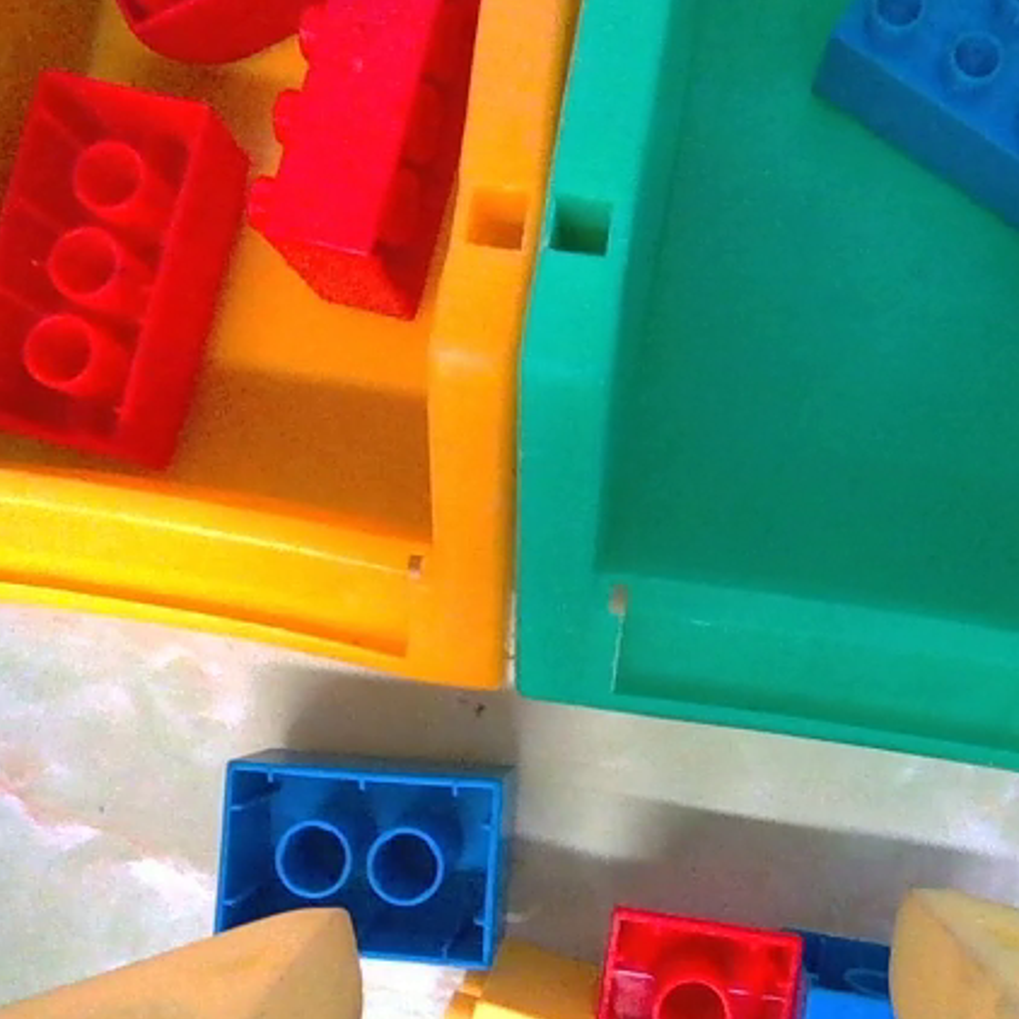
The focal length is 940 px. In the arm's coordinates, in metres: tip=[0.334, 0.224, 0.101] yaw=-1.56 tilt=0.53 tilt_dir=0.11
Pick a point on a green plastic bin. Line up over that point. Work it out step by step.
Green plastic bin: pixel (889, 476)
Going straight down, the gripper lands at: (649, 811)
Offset right in the image ≈ 0.048 m
Offset up in the image ≈ 0.062 m
Image right, in the arm's axes = (cos(yaw), sin(yaw)) = (cos(-1.56), sin(-1.56)) = (0.011, -1.000)
Image up, in the arm's axes = (-sin(yaw), cos(yaw)) = (1.000, 0.011)
Move = offset right · image right + offset up · image up = 0.048 · (0.011, -1.000) + 0.062 · (1.000, 0.011) = (0.063, -0.047) m
New position = tip + move = (0.334, 0.224) + (0.063, -0.047) = (0.397, 0.177) m
Length of the move = √(0.063² + (-0.047)²) = 0.079 m
Already lined up (within 0.02 m)? 0.079 ≥ 0.02, so no
